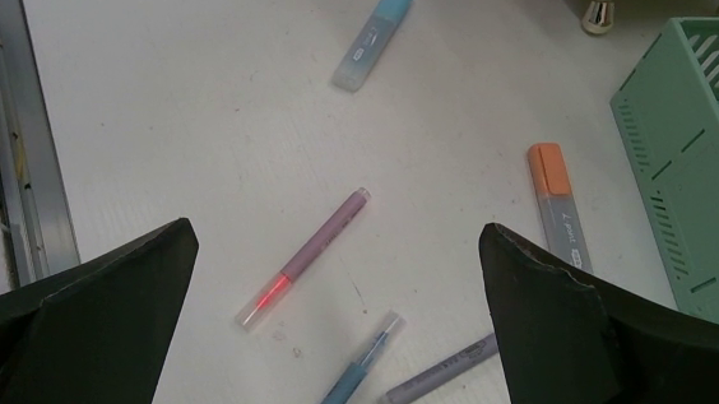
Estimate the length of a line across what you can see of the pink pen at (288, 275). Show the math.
True size ≈ 12.0 cm
Edges: (240, 326), (367, 193)
Size in pixels = √((367 − 240)² + (326 − 193)²) = 184 px
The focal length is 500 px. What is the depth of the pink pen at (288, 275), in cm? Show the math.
Distance = focal length × true size / size in pixels = 500 × 12.0 / 184 = 32.6 cm
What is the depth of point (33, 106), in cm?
39.9
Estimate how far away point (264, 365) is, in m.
0.295
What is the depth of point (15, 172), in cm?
37.2
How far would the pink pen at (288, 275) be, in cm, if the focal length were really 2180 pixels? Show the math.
Distance = focal length × true size / size in pixels = 2180 × 12.0 / 184 = 142.2 cm
